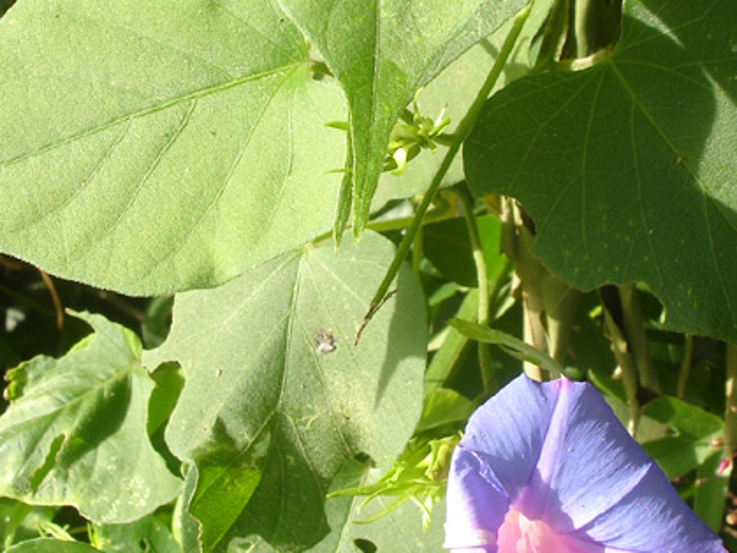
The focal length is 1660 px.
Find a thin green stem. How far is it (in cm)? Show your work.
Location: (447, 162)
Edges: (356, 339), (528, 7)
Size in the image = √((528 - 356)² + (339 - 7)²) = 374 px
Real size ≈ 7.9 cm
Depth = focal length × real size / size in the image = 1660 × 7.9 / 374 = 35.1 cm
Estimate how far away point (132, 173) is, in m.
0.323
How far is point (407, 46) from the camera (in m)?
0.241
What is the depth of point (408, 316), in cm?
34.8
